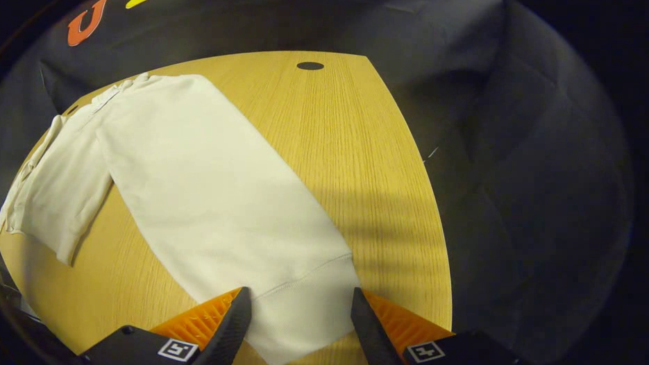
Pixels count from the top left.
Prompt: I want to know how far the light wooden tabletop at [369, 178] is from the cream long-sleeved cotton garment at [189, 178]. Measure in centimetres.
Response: 17.6 centimetres

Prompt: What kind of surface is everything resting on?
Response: A light wood-grain tabletop

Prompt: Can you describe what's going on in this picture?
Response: A cream garment is spread out on a light wood-look table, with dark material surrounding the table. Two gripper fingers with orange ribbed parts and black-and-white square markers reach in from the bottom, close to the near end of the fabric. Part of a red-orange shape and a bit of yellow show at the top left.

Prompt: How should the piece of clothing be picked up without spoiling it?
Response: Grip the fabric gently by an edge and lift slowly so it doesn't stretch or crease.

